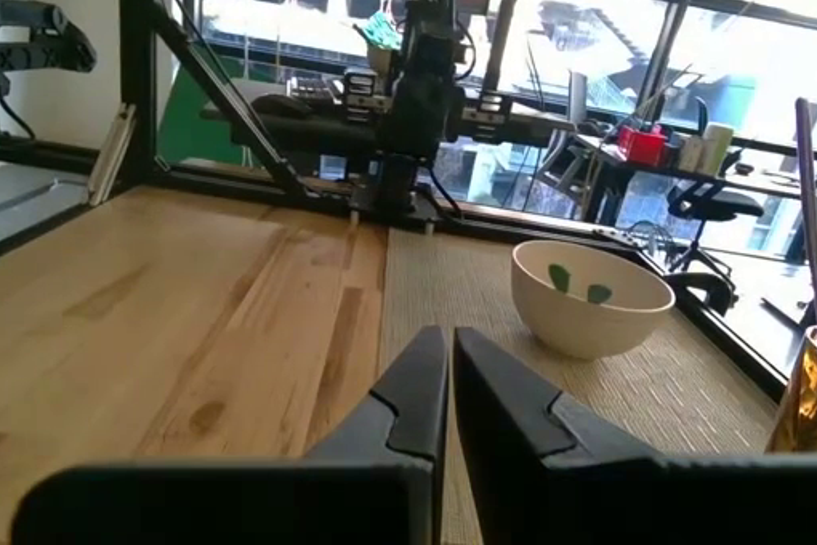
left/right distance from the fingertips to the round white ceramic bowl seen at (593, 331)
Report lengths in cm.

About 14.8 cm to the right.

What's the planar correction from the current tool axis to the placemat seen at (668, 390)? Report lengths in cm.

Shift 22.5 cm to the right and 21.8 cm down.

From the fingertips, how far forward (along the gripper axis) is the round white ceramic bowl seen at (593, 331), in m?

0.293 m along the approach axis.

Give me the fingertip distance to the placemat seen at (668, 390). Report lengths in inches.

17.0 in away.

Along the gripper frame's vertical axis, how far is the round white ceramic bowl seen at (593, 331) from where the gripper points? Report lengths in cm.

Shift 15.5 cm down.

